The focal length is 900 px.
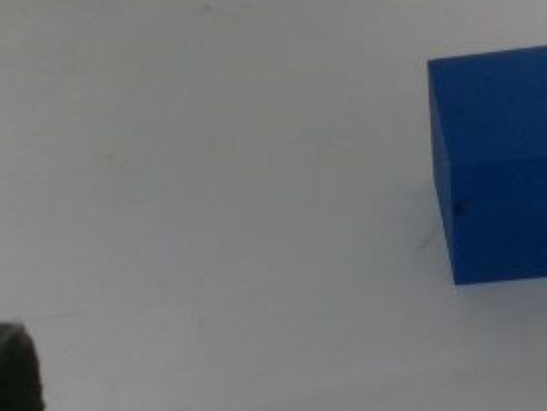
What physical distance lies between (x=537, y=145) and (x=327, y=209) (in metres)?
0.088

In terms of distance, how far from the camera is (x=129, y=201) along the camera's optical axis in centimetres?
33.3

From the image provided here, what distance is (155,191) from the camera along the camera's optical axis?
13.16 inches

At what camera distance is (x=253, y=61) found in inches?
15.25

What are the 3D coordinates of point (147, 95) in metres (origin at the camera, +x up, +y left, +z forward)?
(0.047, 0.053, 0.381)

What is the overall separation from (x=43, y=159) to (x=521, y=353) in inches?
7.81

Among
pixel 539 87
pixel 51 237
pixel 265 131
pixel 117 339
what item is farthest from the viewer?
pixel 265 131

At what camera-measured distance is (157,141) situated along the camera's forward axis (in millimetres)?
356

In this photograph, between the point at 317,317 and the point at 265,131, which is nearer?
the point at 317,317

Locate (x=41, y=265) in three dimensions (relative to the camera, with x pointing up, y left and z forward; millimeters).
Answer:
(-21, 80, 316)

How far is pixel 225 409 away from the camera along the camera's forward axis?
262mm

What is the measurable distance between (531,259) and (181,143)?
0.475 feet

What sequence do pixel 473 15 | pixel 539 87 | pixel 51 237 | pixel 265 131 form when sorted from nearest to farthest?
pixel 539 87
pixel 51 237
pixel 265 131
pixel 473 15

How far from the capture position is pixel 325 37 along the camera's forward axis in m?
0.392

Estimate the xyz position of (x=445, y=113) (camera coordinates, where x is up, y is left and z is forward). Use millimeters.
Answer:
(27, -50, 263)

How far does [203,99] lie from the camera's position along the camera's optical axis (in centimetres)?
37.2

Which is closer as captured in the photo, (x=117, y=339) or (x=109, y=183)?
(x=117, y=339)

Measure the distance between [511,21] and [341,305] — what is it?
16.7cm

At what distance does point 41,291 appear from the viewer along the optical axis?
30.7 centimetres

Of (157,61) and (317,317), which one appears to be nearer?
(317,317)

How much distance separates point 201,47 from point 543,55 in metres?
0.173

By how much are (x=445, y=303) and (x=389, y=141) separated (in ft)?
0.258

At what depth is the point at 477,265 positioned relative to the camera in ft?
0.904
